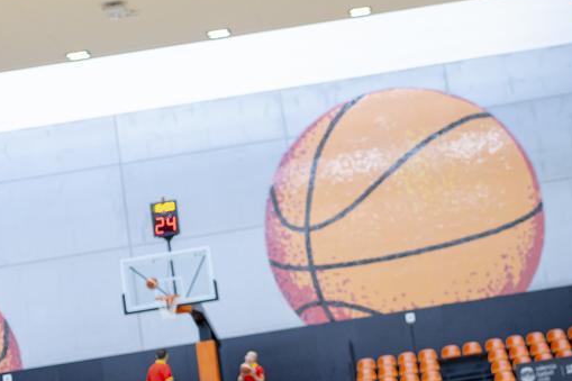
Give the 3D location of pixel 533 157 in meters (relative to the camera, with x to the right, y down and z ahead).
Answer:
(3.67, -0.48, 16.33)

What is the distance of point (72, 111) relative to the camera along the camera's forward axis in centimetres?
1748

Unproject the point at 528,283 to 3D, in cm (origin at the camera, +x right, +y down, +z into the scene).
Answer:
(353, 136, 1603)

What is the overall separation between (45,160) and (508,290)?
23.9 ft

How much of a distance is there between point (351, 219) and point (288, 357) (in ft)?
7.13

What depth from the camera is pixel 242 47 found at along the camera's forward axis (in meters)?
17.0

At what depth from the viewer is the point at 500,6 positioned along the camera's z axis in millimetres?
16471

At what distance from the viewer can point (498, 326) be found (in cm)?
1573

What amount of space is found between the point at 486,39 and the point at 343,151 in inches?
107

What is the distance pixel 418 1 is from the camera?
44.4 ft

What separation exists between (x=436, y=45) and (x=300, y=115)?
7.53 feet

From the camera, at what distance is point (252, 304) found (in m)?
16.5

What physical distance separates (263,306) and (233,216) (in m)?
1.44

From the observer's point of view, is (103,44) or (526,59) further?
(526,59)

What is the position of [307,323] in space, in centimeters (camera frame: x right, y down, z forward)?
(32, 192, 1628)

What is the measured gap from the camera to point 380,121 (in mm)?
16611

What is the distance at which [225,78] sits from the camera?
1710 cm

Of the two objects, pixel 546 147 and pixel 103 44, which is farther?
pixel 546 147

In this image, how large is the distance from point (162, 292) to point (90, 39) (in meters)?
4.38

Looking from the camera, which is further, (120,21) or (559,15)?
(559,15)

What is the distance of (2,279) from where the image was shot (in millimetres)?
17292
